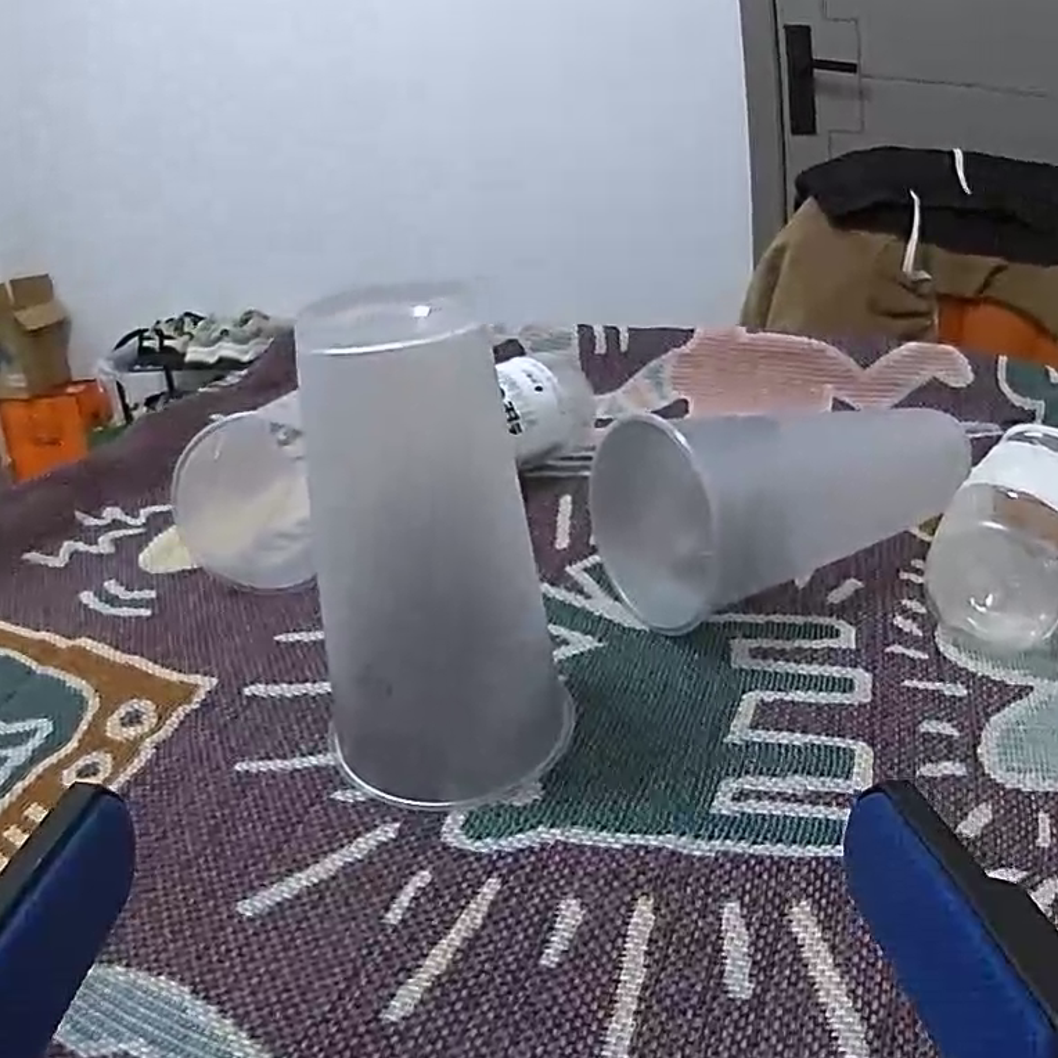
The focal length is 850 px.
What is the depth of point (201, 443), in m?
0.368
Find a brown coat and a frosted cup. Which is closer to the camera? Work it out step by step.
Brown coat: pixel (816, 283), depth ≈ 103.0 cm
Frosted cup: pixel (454, 708), depth ≈ 25.1 cm
Depths: 25.1 < 103.0
Closer to the camera: frosted cup
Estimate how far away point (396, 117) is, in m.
1.805
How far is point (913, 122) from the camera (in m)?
1.426
